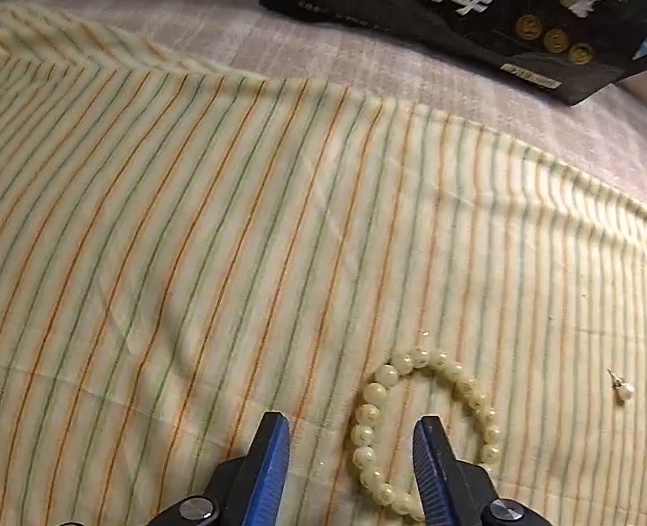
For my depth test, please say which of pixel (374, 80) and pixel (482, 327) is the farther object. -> Pixel (374, 80).
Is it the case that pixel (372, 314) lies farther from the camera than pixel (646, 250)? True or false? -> False.
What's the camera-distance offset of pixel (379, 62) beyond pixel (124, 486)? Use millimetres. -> Approx. 112 mm.
